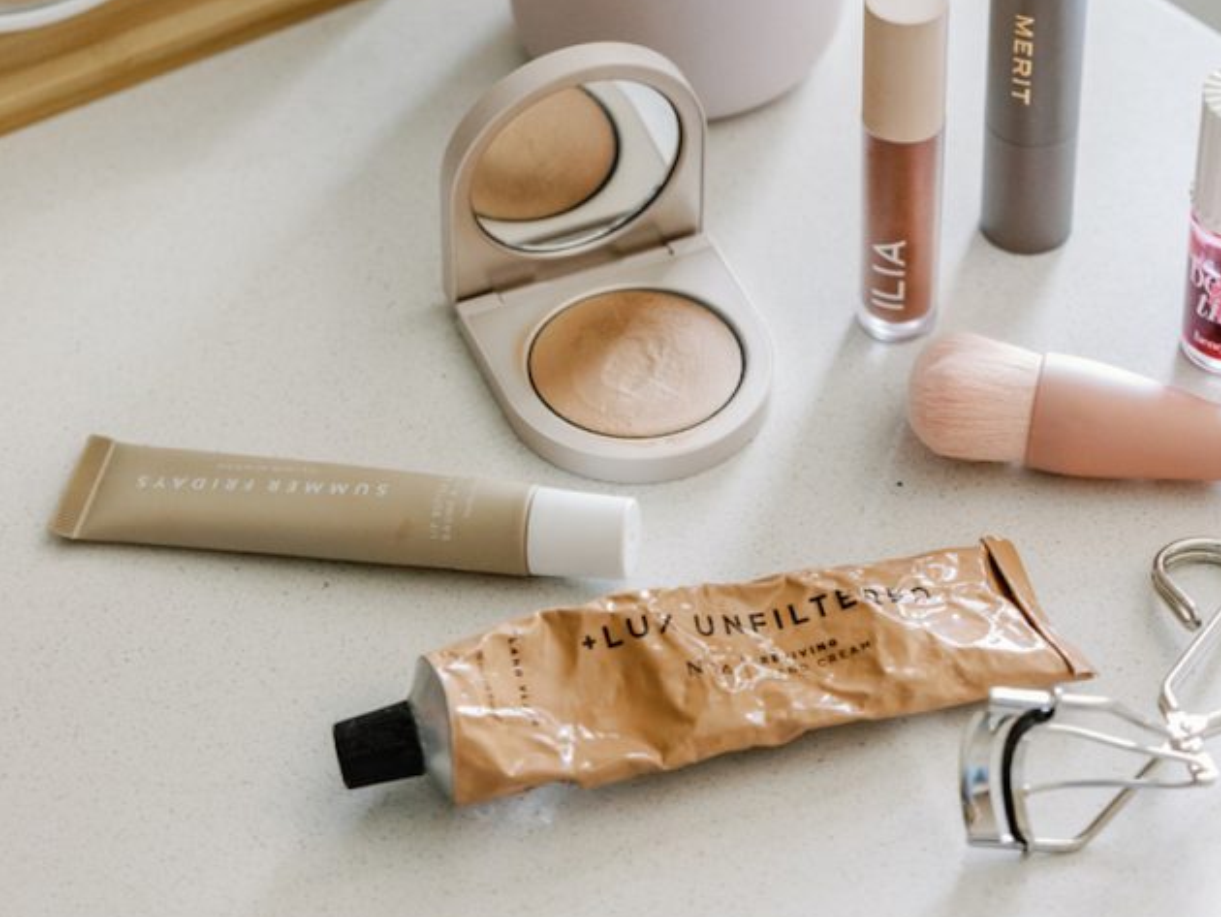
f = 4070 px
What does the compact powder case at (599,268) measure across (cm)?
5.9
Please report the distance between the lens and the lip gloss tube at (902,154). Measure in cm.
89.5
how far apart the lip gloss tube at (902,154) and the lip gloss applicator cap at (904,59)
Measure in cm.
2.9
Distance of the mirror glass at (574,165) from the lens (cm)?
94.2
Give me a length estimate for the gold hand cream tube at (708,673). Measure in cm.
14.6
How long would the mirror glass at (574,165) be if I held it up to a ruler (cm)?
5.2
